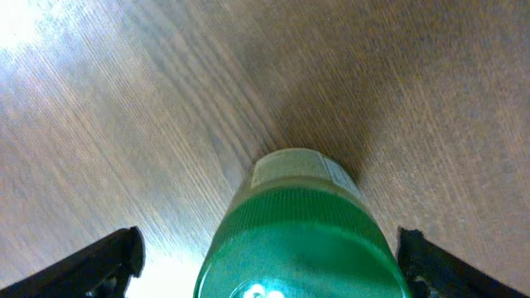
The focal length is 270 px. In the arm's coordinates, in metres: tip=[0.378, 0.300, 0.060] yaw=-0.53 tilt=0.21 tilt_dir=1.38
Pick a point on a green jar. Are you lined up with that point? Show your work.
Green jar: at (299, 247)
Spot straight below the gripper: (262, 246)
Gap right in the image ≈ 0.012 m
Gap up in the image ≈ 0.009 m
Image right, in the arm's axes = (cos(yaw), sin(yaw)) = (cos(-0.53), sin(-0.53)) = (0.863, -0.506)
Image up, in the arm's axes = (-sin(yaw), cos(yaw)) = (0.506, 0.863)
Move = gap right · image right + gap up · image up = 0.012 · (0.863, -0.506) + 0.009 · (0.506, 0.863) = (0.015, 0.002) m
New position = tip + move = (0.378, 0.300) + (0.015, 0.002) = (0.393, 0.302) m
Length of the move = √(0.015² + 0.002²) = 0.015 m
Lined up (within 0.02 m)? 0.015 < 0.02, so yes
